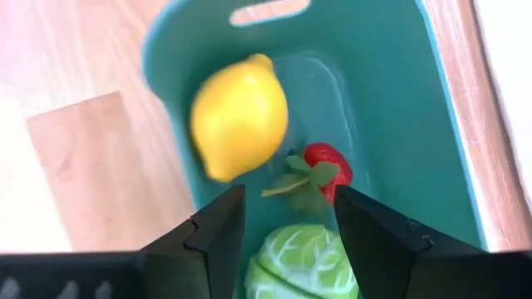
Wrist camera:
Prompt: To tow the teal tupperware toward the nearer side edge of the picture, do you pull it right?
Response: yes

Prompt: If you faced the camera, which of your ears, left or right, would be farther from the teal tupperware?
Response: right

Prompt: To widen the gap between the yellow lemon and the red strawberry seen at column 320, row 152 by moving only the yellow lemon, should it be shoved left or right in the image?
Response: left

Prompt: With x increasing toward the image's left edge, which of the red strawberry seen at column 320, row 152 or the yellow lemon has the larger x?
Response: the yellow lemon

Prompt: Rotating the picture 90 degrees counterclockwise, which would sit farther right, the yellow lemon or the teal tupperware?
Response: the yellow lemon

